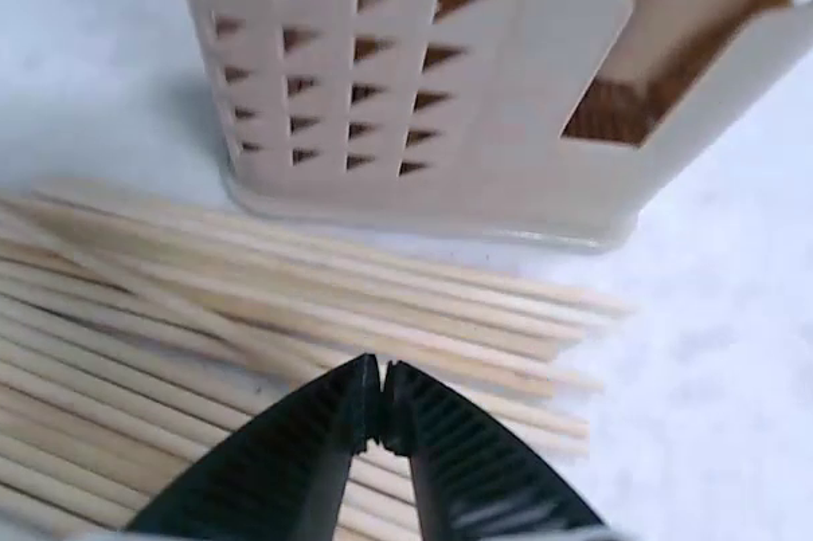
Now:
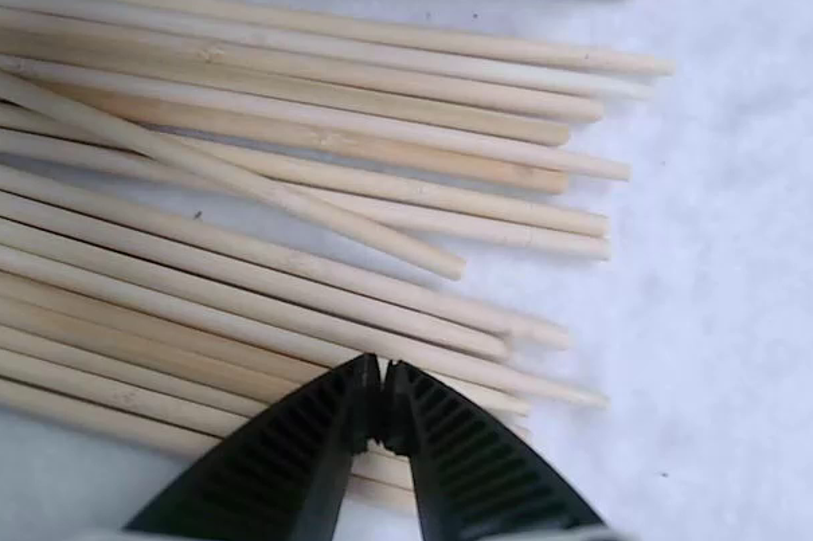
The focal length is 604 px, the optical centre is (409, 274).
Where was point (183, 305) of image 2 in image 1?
hidden
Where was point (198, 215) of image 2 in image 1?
[258, 390]
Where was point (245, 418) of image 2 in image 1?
out of view
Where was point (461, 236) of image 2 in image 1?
hidden
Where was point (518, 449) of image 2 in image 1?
on the gripper
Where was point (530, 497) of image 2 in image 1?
on the gripper
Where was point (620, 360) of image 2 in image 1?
out of view
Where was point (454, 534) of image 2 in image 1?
on the gripper
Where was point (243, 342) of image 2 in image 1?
hidden
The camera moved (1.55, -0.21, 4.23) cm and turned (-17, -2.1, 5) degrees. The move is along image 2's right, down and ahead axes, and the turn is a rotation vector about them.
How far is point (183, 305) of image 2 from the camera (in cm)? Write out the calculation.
In image 1: hidden, so can't triangulate
Depth by eye ≈ 15.1 cm
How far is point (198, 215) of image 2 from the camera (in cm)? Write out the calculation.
In image 1: (258, 390)
Lens distortion: small
With the camera's turn undone = (258, 390) rotated by (17, 2.1, -5) degrees = (286, 221)
Parallax in x = 286 − 198 = 88 px
Pixels from centre = 286 − 409 = -123 px
Depth = (focal length × move right − pixels from centre × move ahead) ÷ parallax = (604 × 1.55 − (-123) × 4.23) ÷ 88 = (936.2 − (-520.29)) ÷ 88 = 1456.49 ÷ 88 = 16.6 cm
